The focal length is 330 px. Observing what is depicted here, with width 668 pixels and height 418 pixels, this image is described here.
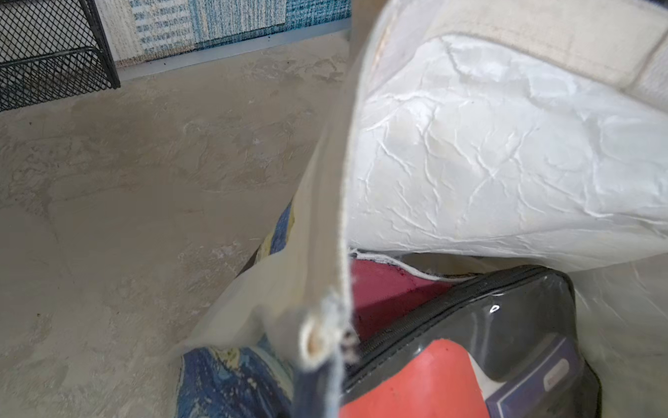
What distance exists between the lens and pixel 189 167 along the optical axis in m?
0.343

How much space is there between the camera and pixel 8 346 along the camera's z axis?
0.787 feet

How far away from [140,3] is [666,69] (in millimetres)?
434

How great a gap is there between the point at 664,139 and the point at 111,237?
373 mm

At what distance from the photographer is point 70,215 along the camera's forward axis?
0.969ft

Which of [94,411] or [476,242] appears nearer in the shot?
[476,242]

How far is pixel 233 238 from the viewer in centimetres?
32.1

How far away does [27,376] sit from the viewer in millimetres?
235

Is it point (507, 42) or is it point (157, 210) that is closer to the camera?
point (507, 42)

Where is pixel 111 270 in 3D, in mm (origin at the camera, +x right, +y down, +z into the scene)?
(-206, 53, 283)

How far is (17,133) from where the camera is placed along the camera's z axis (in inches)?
12.37

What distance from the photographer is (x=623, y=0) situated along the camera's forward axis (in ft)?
0.397

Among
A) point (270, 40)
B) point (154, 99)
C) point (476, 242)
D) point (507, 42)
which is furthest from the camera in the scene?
point (270, 40)

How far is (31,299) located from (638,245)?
430mm

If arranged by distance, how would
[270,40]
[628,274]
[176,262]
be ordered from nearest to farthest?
[628,274] < [176,262] < [270,40]

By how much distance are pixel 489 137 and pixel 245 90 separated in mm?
320

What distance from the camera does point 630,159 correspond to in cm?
15.0

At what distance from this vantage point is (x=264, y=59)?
42.6 centimetres

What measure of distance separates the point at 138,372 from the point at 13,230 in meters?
0.174

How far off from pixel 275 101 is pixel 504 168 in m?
0.301

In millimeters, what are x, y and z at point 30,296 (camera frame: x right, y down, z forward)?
(-266, 71, 259)

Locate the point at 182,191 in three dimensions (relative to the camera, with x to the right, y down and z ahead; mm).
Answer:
(-158, -17, 331)

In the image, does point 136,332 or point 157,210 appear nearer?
point 136,332
